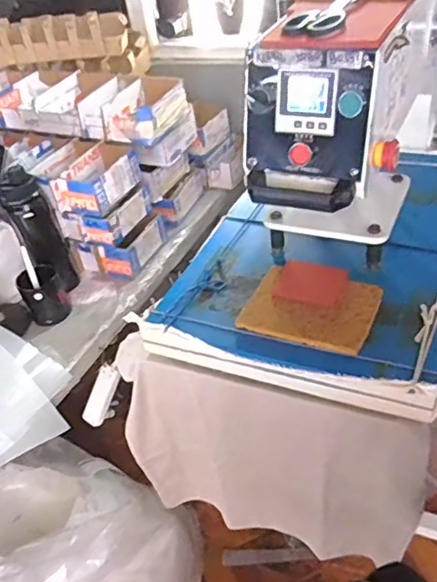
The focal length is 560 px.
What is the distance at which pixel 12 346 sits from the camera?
3.412 feet

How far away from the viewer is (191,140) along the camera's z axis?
1406 millimetres

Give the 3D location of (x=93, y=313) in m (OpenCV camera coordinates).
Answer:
(-0.268, 0.048, 1.201)

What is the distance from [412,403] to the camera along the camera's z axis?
0.661m

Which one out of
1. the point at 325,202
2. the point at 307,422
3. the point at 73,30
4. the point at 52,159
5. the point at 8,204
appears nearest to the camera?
the point at 325,202

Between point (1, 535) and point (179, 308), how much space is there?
0.799 metres

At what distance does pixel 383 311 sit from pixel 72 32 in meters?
1.062

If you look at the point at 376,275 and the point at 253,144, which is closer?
the point at 253,144

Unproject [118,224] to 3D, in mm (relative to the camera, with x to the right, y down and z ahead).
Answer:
(-208, -138, 1175)

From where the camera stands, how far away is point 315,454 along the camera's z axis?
83.3 centimetres

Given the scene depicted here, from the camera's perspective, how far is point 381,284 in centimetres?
80.5

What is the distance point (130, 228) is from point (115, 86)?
1.197ft

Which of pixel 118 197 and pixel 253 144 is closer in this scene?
pixel 253 144

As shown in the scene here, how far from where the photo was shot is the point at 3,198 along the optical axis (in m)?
1.095

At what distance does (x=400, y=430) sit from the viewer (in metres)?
0.707

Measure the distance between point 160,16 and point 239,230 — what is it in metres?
0.909

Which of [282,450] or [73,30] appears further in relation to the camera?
[73,30]

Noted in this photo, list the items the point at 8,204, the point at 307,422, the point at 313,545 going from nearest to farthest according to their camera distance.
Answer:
the point at 307,422 → the point at 313,545 → the point at 8,204

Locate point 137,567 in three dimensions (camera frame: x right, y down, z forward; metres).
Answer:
(-0.165, 0.567, 1.122)

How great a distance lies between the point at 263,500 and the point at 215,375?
1.011 feet

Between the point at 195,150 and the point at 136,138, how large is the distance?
28.5 centimetres

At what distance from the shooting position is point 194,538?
1350mm

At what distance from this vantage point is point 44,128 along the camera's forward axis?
1304 millimetres
